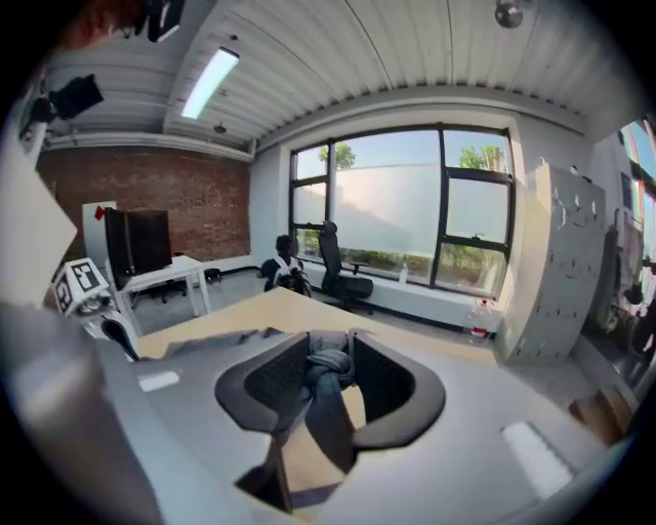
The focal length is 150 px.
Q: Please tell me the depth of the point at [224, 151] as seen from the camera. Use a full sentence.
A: The range from the camera to the point at [224, 151] is 209.4 cm.
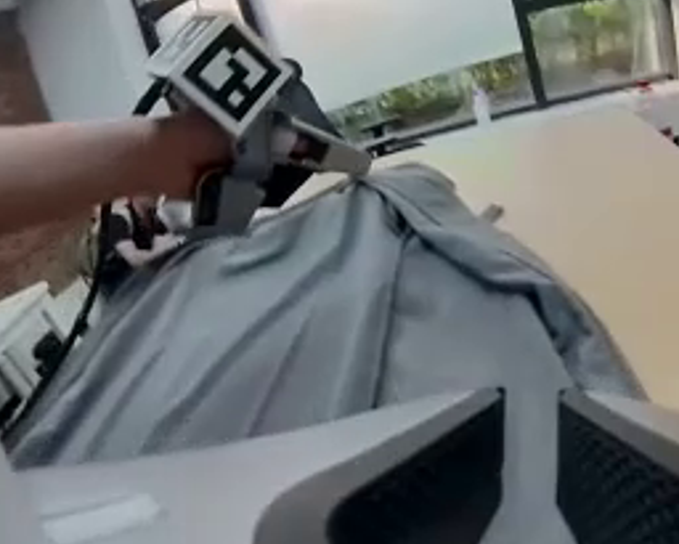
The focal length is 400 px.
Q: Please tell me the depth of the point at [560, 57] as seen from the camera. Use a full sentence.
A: The range from the camera to the point at [560, 57] is 188.7 cm.
